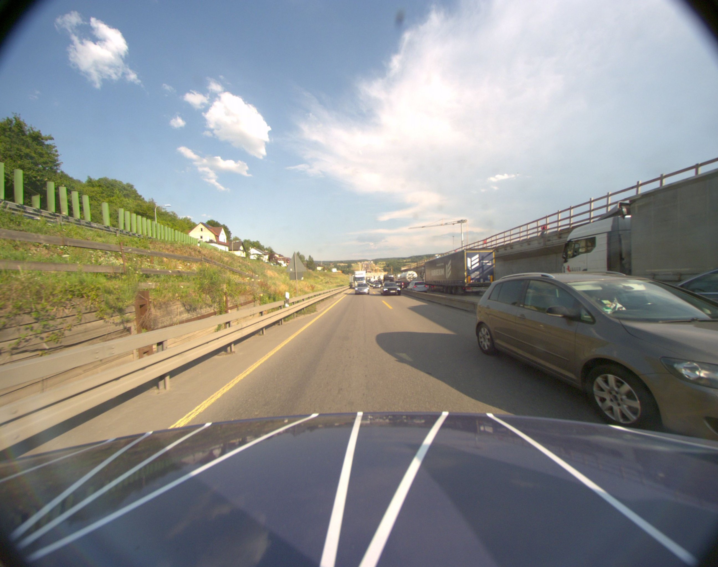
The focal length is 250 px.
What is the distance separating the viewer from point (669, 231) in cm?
710

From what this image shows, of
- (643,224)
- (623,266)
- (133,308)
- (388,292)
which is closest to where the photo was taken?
(133,308)

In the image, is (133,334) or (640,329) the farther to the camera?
(133,334)

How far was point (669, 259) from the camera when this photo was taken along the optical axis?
23.2 ft

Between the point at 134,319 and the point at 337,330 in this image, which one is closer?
the point at 134,319

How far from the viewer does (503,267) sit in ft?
95.5

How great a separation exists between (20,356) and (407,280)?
51664 millimetres

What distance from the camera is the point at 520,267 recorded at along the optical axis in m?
26.0

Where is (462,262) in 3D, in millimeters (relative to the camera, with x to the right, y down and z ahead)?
(8798, -2080, 21804)

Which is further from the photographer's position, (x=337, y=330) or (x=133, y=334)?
(x=337, y=330)

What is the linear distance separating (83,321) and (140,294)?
1648 millimetres

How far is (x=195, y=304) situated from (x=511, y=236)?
27.7 metres

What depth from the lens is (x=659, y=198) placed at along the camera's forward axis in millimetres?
7322

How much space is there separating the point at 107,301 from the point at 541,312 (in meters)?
8.15

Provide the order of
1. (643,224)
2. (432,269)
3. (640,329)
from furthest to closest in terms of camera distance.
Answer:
(432,269)
(643,224)
(640,329)

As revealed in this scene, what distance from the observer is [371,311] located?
46.0 ft

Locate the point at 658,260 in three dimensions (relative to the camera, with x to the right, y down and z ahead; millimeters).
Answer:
(8724, -767, 7379)

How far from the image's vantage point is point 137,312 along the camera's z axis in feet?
17.9

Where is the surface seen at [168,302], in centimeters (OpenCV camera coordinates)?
(-483, 40, 632)

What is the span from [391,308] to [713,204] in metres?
11.7

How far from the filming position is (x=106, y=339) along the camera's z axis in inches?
185

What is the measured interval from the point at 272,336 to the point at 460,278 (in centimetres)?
1846

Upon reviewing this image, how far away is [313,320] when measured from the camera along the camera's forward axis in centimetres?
1128
